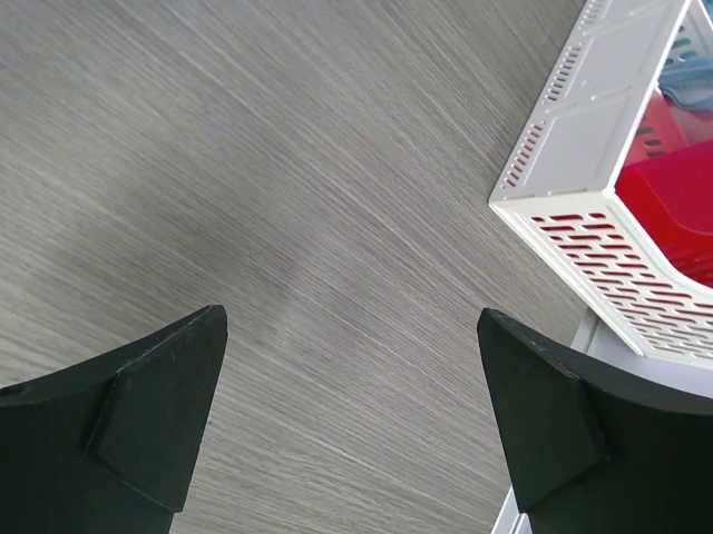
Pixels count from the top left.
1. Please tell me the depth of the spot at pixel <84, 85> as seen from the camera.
The spot at pixel <84, 85> sits about 19.2 cm away.
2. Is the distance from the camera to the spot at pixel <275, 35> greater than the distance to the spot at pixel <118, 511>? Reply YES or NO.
YES
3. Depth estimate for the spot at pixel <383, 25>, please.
About 26.8 cm from the camera.
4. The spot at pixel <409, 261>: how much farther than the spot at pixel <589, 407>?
It's 20.5 cm deeper.
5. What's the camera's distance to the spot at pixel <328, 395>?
The depth is 25.9 cm.
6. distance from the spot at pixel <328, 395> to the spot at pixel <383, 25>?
roughly 22.9 cm
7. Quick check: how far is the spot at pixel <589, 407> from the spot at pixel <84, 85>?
About 22.7 cm.
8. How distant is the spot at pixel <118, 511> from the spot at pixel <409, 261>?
I'd say 22.1 cm.
